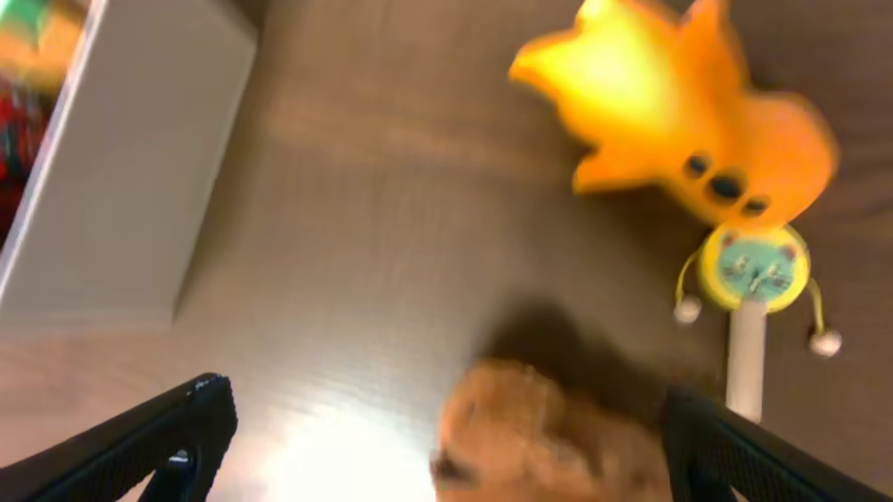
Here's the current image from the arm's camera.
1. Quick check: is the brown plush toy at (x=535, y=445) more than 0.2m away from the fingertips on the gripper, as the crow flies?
No.
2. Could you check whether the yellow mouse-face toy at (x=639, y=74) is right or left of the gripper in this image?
right
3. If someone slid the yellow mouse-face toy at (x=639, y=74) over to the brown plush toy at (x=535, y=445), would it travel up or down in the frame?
down
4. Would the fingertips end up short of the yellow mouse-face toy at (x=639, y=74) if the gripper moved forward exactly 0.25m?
No.
